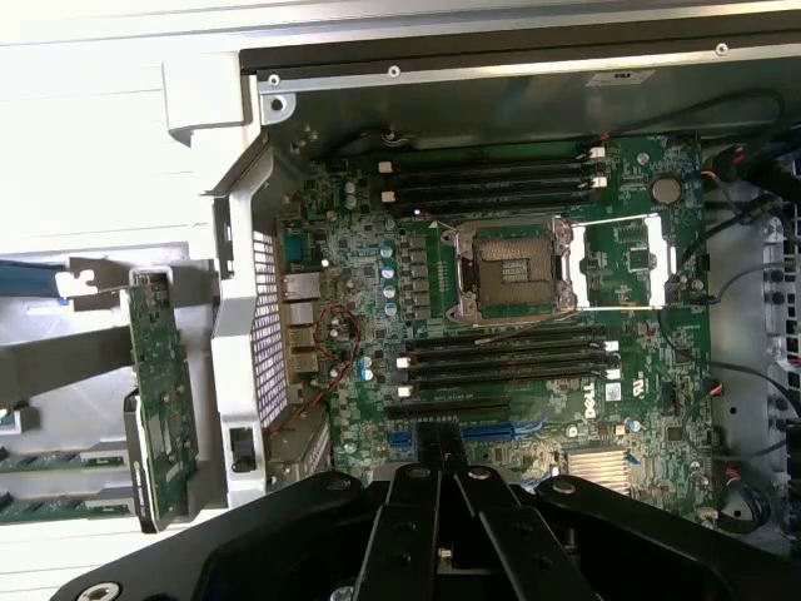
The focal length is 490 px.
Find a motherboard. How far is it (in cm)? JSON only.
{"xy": [482, 288], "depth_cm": 35.5}
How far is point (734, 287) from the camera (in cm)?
37.2
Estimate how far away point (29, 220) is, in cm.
37.9
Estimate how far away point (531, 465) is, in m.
0.364
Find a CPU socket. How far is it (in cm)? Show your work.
Location: (513, 266)
Endpoints: (457, 274), (568, 268)
Apparent span = √((568 - 457)² + (274 - 268)²) = 111 px
Physical span ≈ 7.9 cm
Depth = focal length · physical span / apparent span = 490 · 7.9 / 111 = 34.9 cm
